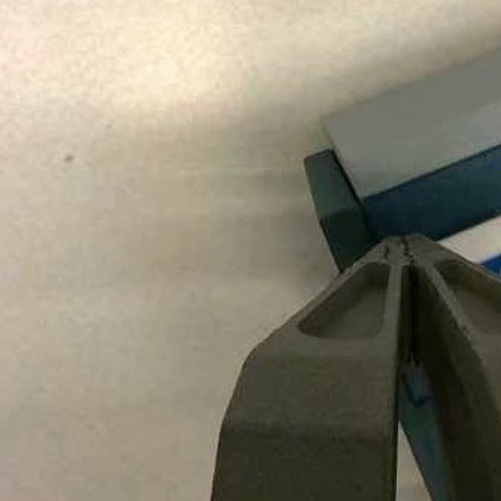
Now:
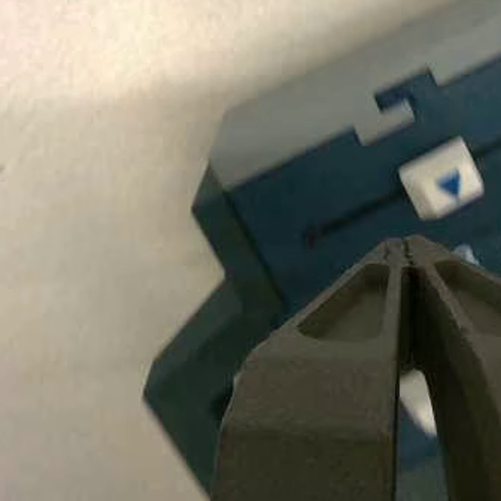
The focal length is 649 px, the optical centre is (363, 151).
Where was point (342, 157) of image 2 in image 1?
[491, 172]
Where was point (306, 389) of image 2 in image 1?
on the gripper
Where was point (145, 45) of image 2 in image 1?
[238, 37]
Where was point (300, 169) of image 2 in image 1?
[445, 183]
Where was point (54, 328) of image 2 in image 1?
[104, 337]
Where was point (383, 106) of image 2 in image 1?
out of view
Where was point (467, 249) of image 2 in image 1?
out of view
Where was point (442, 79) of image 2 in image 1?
out of view
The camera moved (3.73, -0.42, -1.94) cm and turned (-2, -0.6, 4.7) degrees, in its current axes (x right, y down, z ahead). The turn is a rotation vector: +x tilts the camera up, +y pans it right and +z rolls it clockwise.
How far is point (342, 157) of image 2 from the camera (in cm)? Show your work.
Match in image 1: (491, 172)
Lens distortion: small
Corrected for the turn = (491, 172) rotated by (2, 0.6, -4.7) degrees = (498, 139)
Disparity in x = 498 − 342 = 156 px
Pixels from centre = 498 − 363 = 135 px
Depth = (focal length × move right − pixels from centre × move ahead) ÷ disparity = (649 × 3.73 − 135 × (-1.94)) ÷ 156 = (2420.77 − (-261.9)) ÷ 156 = 2682.67 ÷ 156 = 17.2 cm
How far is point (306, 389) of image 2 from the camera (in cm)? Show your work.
Match in image 1: it moves with the camera, so can't triangulate
Depth ≈ 7.5 cm
